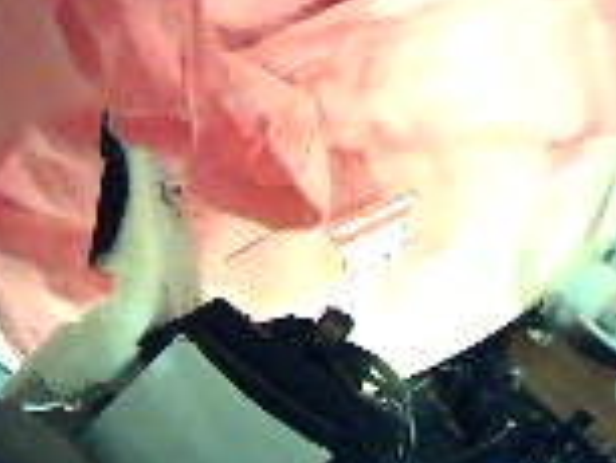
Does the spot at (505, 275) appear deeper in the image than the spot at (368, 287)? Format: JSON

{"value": true}

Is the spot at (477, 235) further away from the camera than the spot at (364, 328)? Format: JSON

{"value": false}

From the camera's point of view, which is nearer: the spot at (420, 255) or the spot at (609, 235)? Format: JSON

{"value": "spot at (420, 255)"}

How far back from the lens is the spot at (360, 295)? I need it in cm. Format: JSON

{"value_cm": 26.3}

